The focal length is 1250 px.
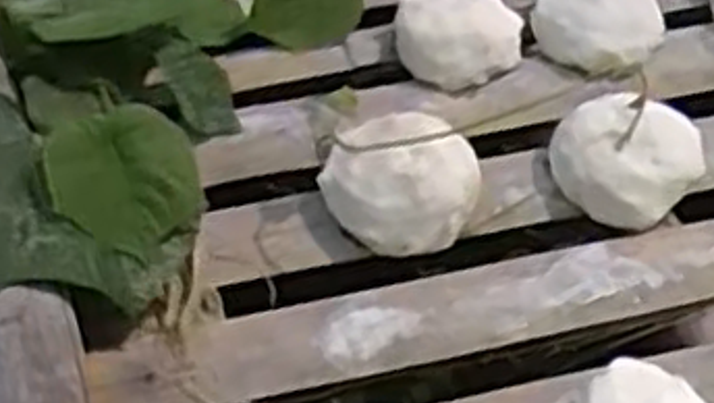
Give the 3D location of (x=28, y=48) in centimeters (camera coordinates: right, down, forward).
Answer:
(-19.5, -9.1, 75.4)

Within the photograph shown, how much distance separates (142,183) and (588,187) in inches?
9.54

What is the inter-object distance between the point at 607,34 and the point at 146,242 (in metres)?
0.303

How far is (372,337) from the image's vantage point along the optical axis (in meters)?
0.662

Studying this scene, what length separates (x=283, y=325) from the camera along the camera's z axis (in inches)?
26.35

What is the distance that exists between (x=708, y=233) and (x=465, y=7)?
0.209 meters

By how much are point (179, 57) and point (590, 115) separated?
0.819 ft

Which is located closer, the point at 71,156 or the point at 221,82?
the point at 71,156

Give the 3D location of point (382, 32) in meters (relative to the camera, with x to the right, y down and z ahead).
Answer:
(0.017, -0.107, 0.795)

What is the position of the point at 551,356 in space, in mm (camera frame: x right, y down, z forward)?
(102, 81, 656)

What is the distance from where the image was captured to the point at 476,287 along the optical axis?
676 mm

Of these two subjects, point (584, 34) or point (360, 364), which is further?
point (584, 34)

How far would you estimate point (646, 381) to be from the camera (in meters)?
0.601

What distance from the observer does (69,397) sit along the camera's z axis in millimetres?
595

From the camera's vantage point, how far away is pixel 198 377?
651mm

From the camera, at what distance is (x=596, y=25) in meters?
0.755

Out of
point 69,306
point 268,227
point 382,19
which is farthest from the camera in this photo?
point 382,19

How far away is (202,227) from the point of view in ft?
2.309

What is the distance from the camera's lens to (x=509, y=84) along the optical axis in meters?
0.768

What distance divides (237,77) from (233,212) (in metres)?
0.114

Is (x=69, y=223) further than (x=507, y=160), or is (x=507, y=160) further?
(x=507, y=160)

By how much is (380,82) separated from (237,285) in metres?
0.173

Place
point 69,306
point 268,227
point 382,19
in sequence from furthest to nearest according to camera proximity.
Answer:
1. point 382,19
2. point 268,227
3. point 69,306
